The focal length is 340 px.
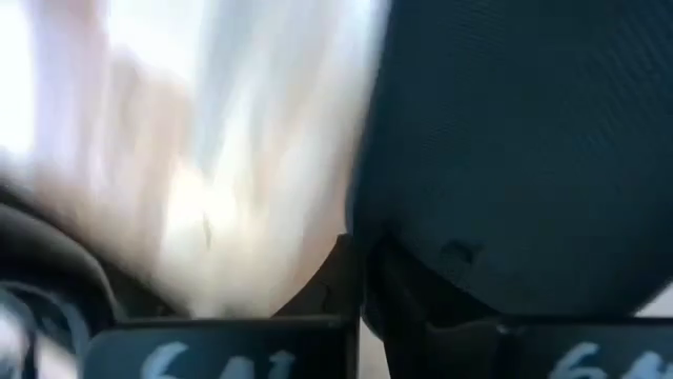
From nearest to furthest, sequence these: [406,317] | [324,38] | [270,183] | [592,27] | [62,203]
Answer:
[406,317] → [592,27] → [324,38] → [270,183] → [62,203]

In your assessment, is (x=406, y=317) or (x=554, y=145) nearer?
(x=406, y=317)

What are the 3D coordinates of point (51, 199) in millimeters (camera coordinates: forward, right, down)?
(172, -147, 3)

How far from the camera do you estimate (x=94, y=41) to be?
0.440 ft

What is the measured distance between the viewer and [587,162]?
9.6 centimetres

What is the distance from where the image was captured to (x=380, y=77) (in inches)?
4.13

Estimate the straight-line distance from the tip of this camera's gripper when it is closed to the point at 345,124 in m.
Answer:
0.043

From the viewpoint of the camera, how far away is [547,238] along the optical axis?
10.5 centimetres

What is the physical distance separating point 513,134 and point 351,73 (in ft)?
0.172

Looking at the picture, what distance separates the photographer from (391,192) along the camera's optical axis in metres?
0.114

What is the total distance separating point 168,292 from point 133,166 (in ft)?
0.209

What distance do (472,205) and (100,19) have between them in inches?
6.05

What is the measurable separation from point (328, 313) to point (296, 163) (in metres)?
0.073

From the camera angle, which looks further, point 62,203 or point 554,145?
point 62,203

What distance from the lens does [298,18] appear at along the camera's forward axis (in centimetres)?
10.9

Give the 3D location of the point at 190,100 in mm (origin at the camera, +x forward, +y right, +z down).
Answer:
(130, -56, -35)

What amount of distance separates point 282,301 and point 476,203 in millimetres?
90

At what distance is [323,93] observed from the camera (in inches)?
4.48

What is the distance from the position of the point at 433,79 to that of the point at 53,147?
0.174m

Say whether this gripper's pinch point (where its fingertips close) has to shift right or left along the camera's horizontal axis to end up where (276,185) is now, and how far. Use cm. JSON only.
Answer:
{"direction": "left", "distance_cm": 3.4}

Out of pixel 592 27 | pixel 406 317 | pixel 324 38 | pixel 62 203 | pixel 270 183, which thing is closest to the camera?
pixel 406 317

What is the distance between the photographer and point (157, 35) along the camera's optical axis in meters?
0.125

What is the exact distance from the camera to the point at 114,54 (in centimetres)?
13.3

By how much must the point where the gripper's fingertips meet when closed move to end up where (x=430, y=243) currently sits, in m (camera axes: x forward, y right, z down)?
(0.006, 0.021, -0.002)

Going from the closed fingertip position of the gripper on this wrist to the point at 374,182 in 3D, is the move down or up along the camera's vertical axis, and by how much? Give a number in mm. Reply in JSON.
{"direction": "up", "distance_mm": 22}

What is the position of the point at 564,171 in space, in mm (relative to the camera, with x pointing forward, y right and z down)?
(98, 66, -6)

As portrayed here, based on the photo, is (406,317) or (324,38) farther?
(324,38)
